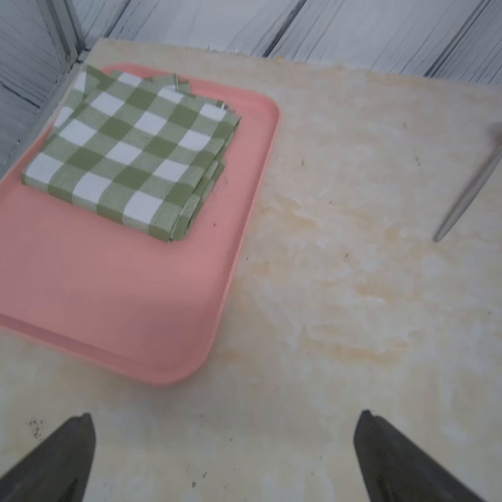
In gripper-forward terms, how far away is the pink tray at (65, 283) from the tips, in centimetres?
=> about 11.9 centimetres
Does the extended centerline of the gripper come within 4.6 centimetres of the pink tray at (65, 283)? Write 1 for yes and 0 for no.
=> 0
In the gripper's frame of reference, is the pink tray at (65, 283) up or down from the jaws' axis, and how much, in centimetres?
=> 2.3 centimetres down
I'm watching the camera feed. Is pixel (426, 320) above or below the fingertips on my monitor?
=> above
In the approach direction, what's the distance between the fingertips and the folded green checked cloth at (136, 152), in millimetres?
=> about 206 millimetres
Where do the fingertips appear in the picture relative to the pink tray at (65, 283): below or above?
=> below
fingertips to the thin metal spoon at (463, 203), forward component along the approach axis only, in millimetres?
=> about 197 millimetres
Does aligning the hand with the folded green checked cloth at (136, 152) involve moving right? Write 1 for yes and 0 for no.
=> 0
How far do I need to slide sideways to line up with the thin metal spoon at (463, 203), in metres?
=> 0.239 metres to the right
